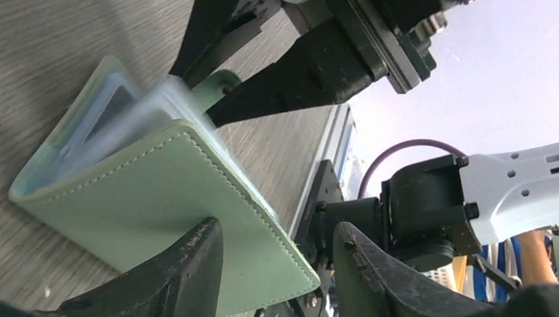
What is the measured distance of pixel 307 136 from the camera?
453mm

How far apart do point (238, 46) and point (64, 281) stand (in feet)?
0.403

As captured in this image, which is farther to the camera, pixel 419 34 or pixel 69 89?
pixel 69 89

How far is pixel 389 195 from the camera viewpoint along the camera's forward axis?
1.237ft

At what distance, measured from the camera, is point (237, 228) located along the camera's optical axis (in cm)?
15.2

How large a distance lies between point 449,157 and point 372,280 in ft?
0.990

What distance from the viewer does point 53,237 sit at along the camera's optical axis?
0.155 meters

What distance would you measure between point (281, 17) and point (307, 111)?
0.103 meters

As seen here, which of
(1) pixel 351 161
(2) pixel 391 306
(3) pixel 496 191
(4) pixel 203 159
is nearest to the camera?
(2) pixel 391 306

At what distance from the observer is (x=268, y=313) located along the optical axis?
298mm

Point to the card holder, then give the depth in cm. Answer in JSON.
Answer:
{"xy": [163, 186], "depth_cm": 13.5}

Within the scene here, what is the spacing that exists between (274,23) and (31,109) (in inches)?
11.73

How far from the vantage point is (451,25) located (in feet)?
1.882

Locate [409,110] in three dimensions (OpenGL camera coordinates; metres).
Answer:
(0.207, 0.075, -0.660)

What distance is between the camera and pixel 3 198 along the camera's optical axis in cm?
14.1

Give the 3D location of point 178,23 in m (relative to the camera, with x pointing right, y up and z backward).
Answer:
(-0.063, 0.084, -0.262)

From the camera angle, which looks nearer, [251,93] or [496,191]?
[251,93]

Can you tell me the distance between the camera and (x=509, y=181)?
320 millimetres
